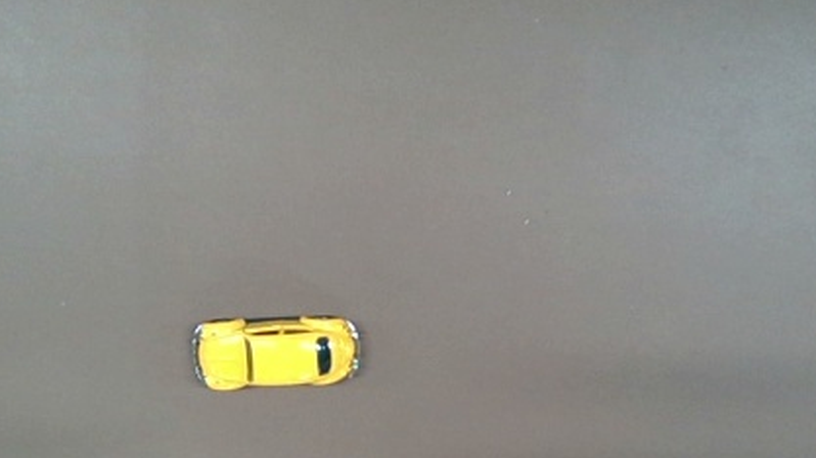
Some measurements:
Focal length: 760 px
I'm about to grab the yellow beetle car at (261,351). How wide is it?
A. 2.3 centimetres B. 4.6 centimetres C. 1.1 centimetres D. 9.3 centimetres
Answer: B.
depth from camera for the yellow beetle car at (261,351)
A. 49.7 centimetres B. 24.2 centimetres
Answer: A.
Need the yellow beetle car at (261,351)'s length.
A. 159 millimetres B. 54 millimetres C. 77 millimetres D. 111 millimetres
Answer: D.
